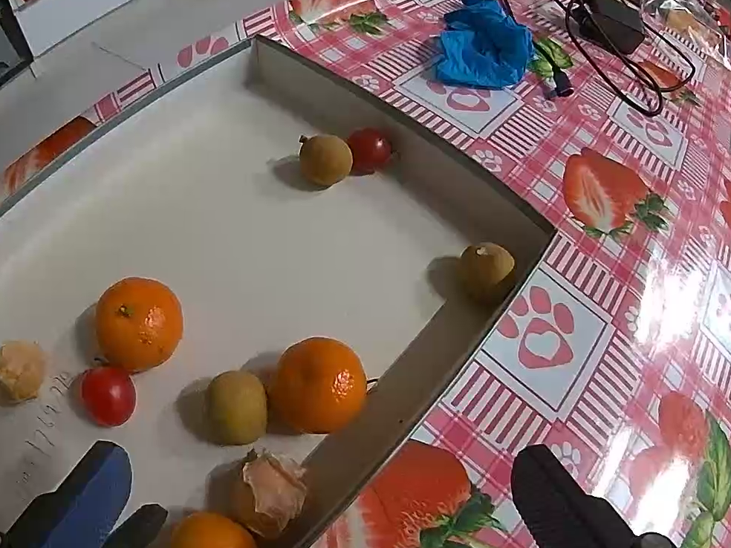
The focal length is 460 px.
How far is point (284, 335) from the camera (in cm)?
19.8
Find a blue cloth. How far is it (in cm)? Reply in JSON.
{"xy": [489, 49], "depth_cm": 29.1}
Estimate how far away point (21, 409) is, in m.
0.177
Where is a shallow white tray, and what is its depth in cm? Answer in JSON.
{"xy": [187, 193], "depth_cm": 22.9}
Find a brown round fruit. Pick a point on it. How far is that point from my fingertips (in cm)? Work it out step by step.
Where the fingertips would meet: at (322, 440), depth ~ 12.9 cm
Brown round fruit: at (327, 160), depth ~ 21.6 cm
Forward = object depth - fingertip depth = 21.6 - 12.9 = 8.7 cm
Right of the fingertips ~ 0.4 cm
Down from the fingertips ~ -11.2 cm
Distance = sqrt(forward**2 + right**2 + down**2) = sqrt(8.7**2 + 0.4**2 + (-11.2)**2) = 14.2 cm
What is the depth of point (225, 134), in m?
0.247
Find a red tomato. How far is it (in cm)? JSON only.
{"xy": [109, 394], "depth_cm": 16.4}
